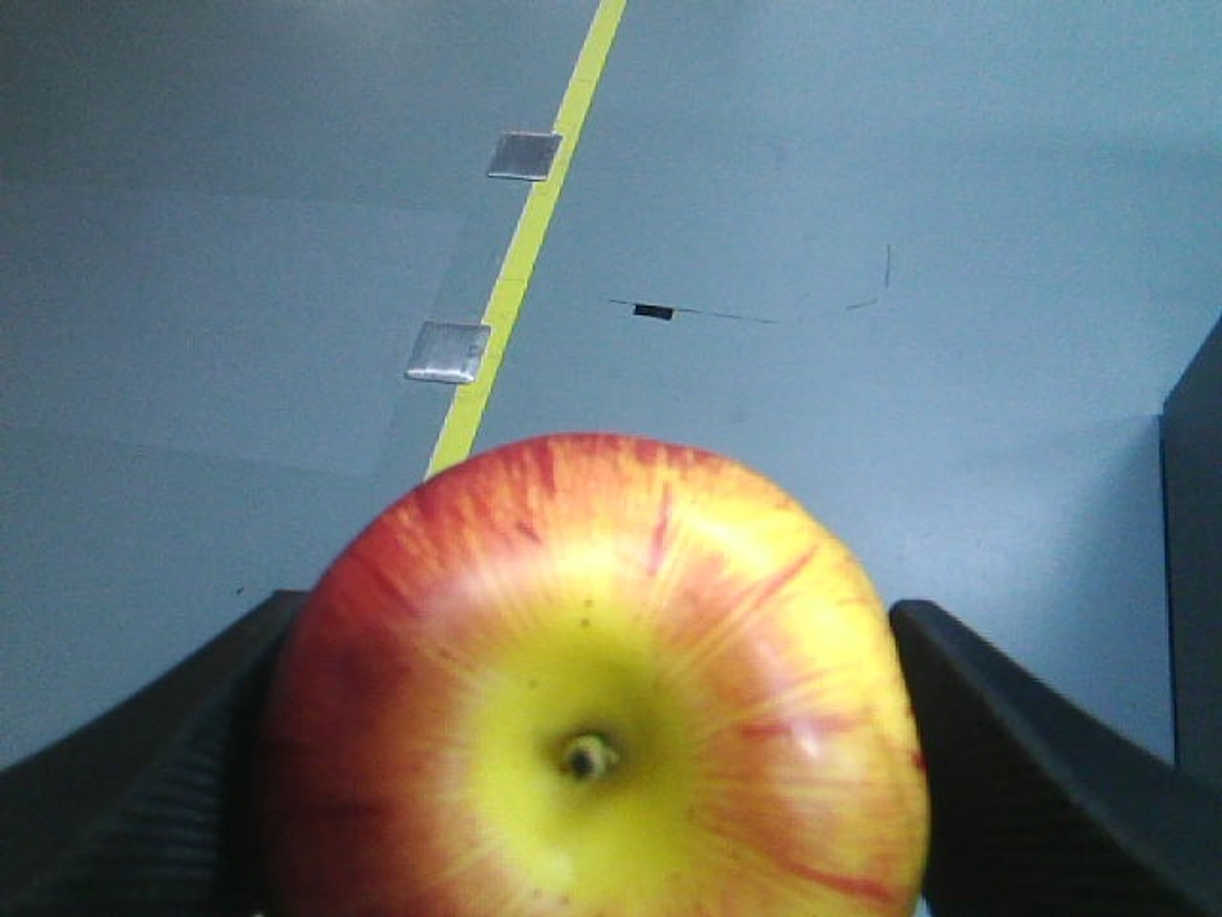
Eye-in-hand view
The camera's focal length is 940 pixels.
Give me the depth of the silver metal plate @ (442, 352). About 150.1 cm.
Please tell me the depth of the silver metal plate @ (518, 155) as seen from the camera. About 171.4 cm.
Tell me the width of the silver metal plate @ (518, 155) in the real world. About 10.9 cm.
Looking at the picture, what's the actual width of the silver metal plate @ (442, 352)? About 11.6 cm.
